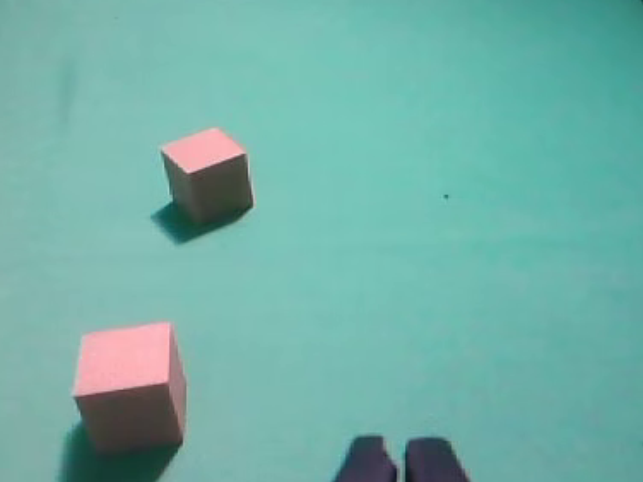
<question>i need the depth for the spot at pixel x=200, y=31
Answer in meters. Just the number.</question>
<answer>0.586</answer>
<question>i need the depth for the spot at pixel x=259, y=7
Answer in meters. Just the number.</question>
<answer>0.617</answer>
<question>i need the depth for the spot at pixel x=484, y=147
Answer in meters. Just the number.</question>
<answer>0.438</answer>
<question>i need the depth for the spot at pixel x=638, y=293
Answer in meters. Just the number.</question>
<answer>0.336</answer>
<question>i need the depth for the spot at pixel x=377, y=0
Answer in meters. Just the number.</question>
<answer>0.611</answer>
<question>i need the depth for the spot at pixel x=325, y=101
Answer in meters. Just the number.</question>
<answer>0.493</answer>
